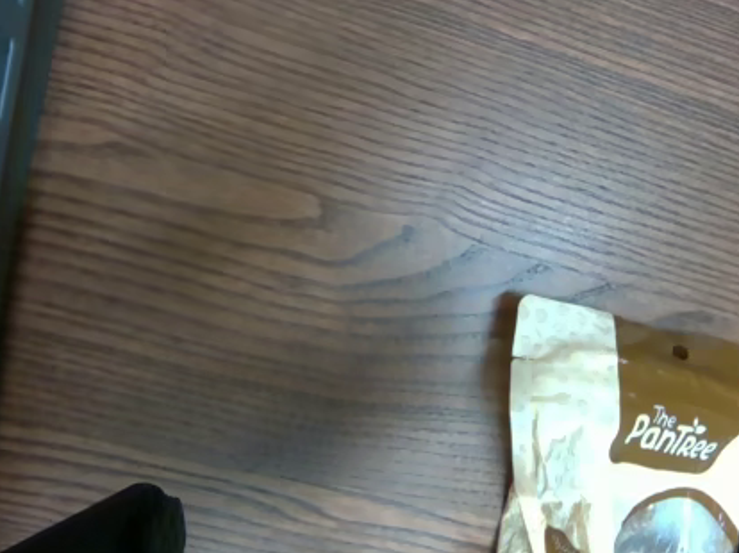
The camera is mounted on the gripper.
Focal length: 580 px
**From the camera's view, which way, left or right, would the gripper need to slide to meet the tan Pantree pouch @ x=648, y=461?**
right

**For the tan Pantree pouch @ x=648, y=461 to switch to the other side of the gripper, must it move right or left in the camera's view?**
left

